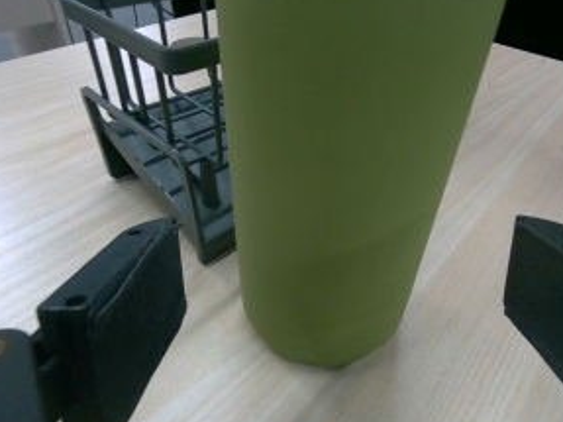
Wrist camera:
is the point at x=89, y=421 closer than 3 centimeters to the camera
Return a boolean.
Answer: False
Of the point at x=469, y=24 and the point at x=73, y=211, which lies nearer to the camera?
Answer: The point at x=469, y=24
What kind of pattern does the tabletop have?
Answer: The tabletop has a light wood-grain pattern.
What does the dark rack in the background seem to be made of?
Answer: Coated metal wire or plastic
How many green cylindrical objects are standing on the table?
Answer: There is one green cylindrical object on the table.
what is distance of the green bottle at x=352, y=159 to the camera
Answer in centimetres.
Answer: 10.8 centimeters
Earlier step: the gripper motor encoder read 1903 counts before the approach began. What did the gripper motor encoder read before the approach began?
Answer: The gripper motor encoder read 1903 counts.
